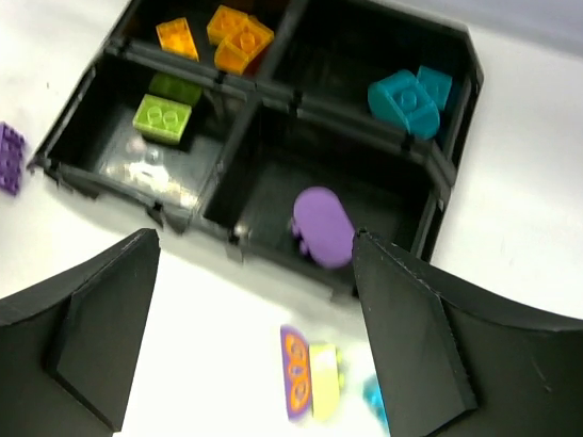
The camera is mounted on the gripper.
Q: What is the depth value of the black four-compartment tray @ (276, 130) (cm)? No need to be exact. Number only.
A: 36
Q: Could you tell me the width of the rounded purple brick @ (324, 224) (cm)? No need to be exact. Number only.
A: 4
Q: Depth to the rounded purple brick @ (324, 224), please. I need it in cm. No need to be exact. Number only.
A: 33
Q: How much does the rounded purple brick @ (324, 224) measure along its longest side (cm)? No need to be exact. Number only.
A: 7
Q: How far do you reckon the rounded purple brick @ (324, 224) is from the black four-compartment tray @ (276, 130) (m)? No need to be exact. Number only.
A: 0.09
